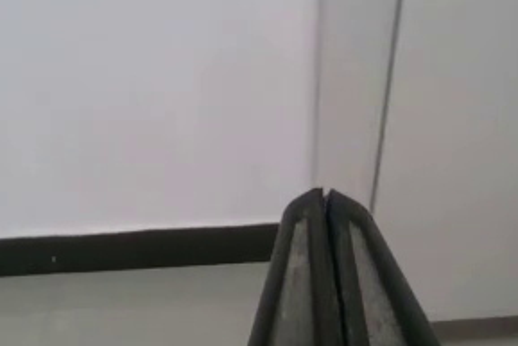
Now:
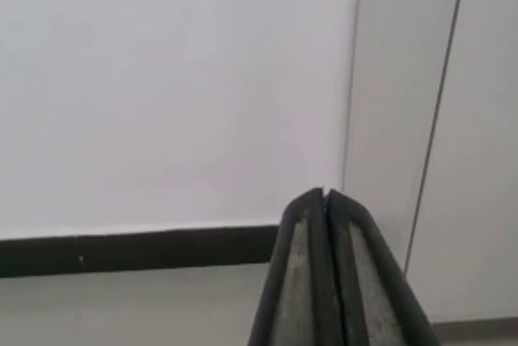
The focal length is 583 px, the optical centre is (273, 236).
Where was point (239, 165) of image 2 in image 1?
[209, 166]
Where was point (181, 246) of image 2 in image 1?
[153, 247]
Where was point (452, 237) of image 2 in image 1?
[412, 237]
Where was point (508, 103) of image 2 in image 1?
[460, 102]
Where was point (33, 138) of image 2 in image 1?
[0, 139]
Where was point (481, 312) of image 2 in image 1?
[445, 313]
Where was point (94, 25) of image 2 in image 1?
[58, 26]
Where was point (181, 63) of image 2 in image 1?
[148, 64]
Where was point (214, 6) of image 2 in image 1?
[179, 7]
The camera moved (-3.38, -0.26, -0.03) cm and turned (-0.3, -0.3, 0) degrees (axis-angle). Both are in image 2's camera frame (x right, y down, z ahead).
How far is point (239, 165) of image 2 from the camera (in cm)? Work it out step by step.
Same point in image 1: (209, 166)
Lens distortion: small
With the camera's turn undone = (209, 166) rotated by (0.3, 0.3, 0) degrees = (212, 163)
Shift in x = 212 - 239 = -27 px
Pixels from centre = 212 - 273 = -61 px
Depth = (focal length * move right - pixels from centre * move ahead) / shift = (583 * (-3.38) - (-61) * (-0.03)) / (-27) = (-1970.54 - 1.83) / (-27) = -1972.37 / (-27) = 73.1 cm
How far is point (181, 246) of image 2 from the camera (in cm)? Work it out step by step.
Same point in image 1: (153, 247)
Lens distortion: small
With the camera's turn undone = (153, 247) rotated by (0.3, 0.3, 0) degrees = (156, 244)
Shift in x = 156 - 181 = -25 px
Pixels from centre = 156 - 273 = -117 px
Depth = (focal length * move right - pixels from centre * move ahead) / shift = (583 * (-3.38) - (-117) * (-0.03)) / (-25) = (-1970.54 - 3.51) / (-25) = -1974.05 / (-25) = 79.0 cm
